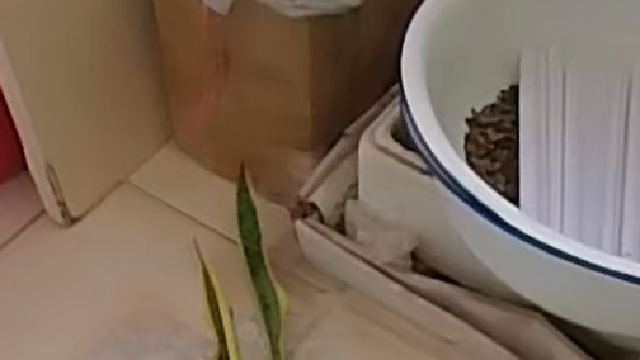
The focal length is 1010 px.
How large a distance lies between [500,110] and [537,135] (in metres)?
0.052

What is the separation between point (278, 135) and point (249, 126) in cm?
3.1

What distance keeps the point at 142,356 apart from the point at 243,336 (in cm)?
8.8

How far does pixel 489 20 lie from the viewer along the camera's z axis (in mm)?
812

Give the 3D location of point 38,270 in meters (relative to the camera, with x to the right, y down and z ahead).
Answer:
(-0.263, 0.085, 0.950)

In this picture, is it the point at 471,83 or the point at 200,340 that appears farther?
the point at 200,340

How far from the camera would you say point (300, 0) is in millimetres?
793

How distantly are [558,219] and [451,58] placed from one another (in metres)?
0.172

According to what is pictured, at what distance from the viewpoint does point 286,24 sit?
828 millimetres

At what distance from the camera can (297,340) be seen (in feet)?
2.963

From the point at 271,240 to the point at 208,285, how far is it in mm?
77

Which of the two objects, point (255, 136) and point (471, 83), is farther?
point (255, 136)

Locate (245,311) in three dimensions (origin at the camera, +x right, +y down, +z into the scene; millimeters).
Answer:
(-67, 119, 909)

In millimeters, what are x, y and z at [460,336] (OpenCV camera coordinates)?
(122, 136, 866)

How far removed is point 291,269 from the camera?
3.116 feet

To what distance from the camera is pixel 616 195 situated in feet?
2.353

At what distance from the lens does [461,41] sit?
31.42 inches

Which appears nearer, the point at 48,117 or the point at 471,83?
the point at 471,83

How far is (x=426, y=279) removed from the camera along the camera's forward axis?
873 mm

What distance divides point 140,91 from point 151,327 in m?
0.231

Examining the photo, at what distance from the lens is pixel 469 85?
0.796m
